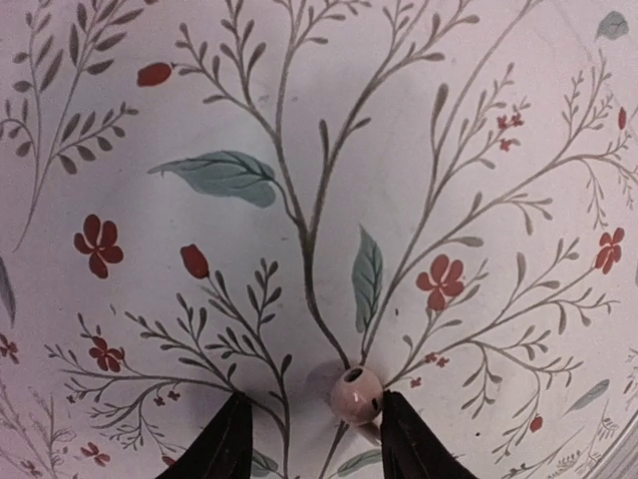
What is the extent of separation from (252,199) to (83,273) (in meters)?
0.06

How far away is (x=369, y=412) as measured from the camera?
0.09m

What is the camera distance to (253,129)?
0.254ft

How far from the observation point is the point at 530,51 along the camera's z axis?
7.6 cm

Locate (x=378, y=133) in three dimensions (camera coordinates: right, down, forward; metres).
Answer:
(0.015, -0.025, 0.079)

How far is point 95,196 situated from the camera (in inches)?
3.06

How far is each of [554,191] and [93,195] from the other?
0.436 feet

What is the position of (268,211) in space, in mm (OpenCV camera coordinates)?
(-12, -6, 82)

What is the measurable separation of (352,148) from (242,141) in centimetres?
2.6

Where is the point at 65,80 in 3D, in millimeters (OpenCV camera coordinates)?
(-69, -43, 70)

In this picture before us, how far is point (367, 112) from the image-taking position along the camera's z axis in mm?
78

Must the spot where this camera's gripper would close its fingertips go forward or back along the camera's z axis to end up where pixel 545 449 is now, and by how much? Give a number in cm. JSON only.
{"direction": "forward", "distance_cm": 2.1}

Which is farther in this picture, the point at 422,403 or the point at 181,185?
the point at 422,403

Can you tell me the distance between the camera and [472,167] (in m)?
0.08

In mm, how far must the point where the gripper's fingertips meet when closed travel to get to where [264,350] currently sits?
25

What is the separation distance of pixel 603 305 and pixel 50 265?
194 mm

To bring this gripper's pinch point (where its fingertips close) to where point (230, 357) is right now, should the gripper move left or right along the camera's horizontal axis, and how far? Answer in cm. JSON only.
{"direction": "left", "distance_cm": 2.5}

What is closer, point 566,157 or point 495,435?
point 566,157

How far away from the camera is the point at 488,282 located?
9.1 cm

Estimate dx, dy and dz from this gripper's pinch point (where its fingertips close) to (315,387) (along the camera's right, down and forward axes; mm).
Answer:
(0, -6, 1)

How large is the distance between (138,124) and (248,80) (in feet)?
0.10

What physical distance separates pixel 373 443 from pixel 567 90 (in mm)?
133

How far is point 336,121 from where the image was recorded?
78 mm

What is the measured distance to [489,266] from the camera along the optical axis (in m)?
0.09

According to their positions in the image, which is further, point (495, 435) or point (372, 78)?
point (495, 435)
